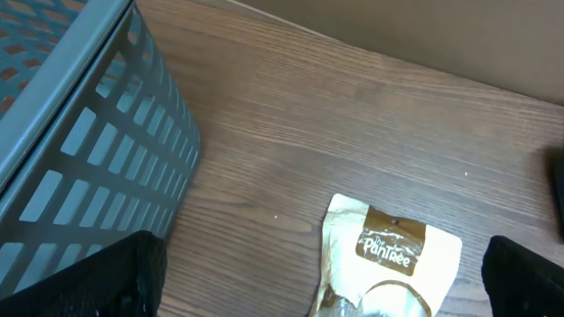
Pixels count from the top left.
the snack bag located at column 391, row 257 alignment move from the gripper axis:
Right 8 cm / down 20 cm.
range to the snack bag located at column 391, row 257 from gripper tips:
29 cm.
